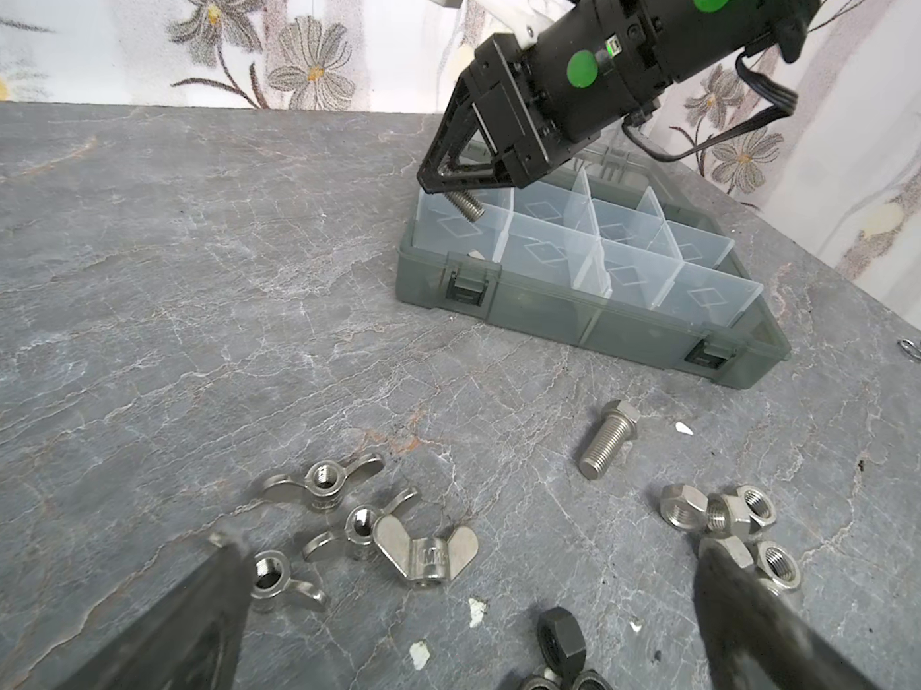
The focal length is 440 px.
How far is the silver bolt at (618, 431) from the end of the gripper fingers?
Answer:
approx. 21.0 cm
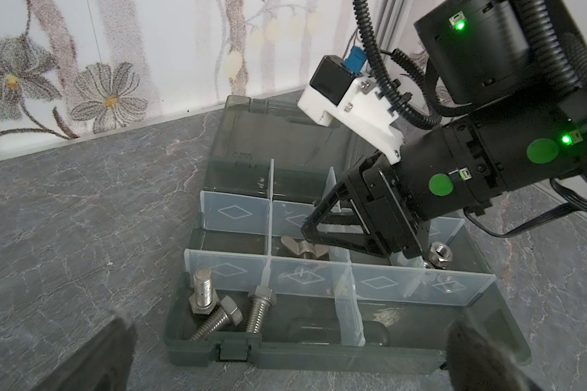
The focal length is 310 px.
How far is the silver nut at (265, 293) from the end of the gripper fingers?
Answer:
approx. 19.3 cm
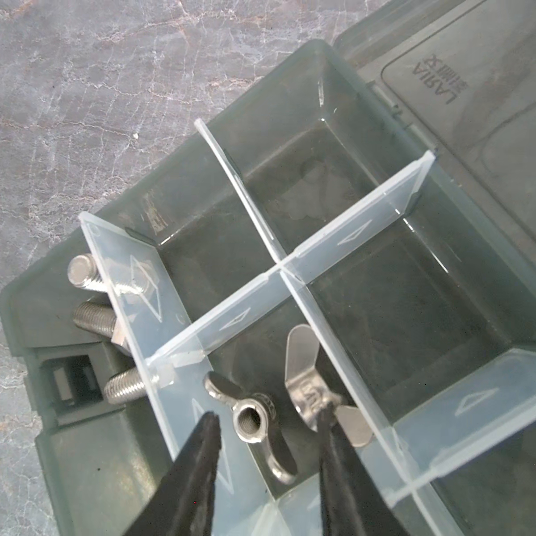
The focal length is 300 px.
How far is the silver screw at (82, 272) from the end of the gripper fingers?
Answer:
approx. 10.5 cm
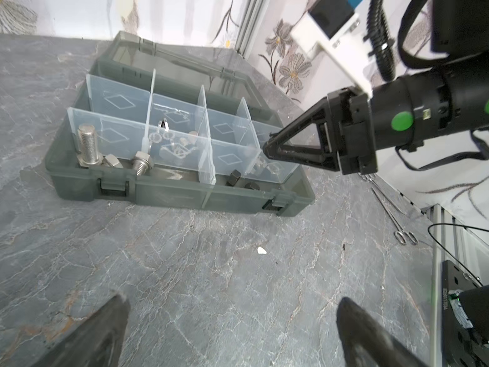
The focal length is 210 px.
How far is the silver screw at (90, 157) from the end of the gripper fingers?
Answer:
approx. 20.1 cm
